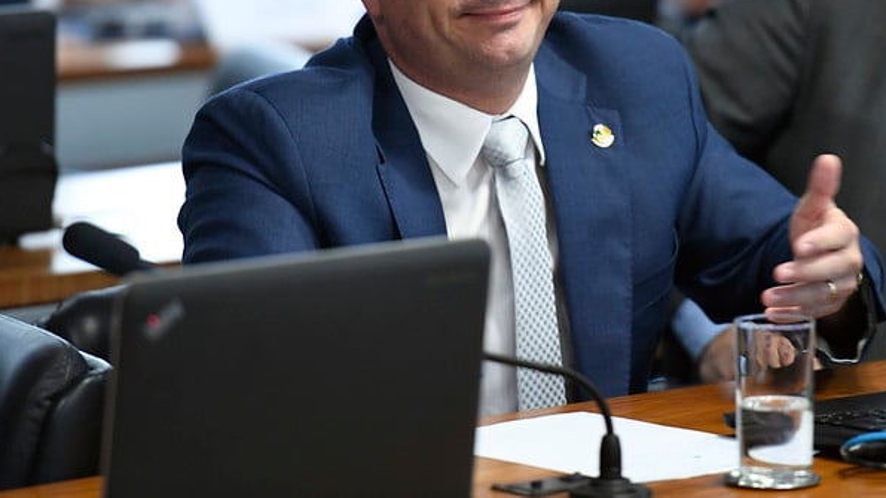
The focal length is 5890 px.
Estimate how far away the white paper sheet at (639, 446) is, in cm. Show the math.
Opposite edges: (477, 430), (737, 462)
Actual size ≈ 19.7 cm
Size in the image = √((737 − 477)² + (462 − 430)²) = 262 px
Distance = focal length × actual size ÷ size in the image = 5890 × 19.7 ÷ 262 = 442.9 cm
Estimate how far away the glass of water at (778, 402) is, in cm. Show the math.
Opposite edges: (762, 315), (761, 489)
Actual size ≈ 12.8 cm
Size in the image = √((762 − 761)² + (489 − 315)²) = 174 px
Distance = focal length × actual size ÷ size in the image = 5890 × 12.8 ÷ 174 = 433.3 cm
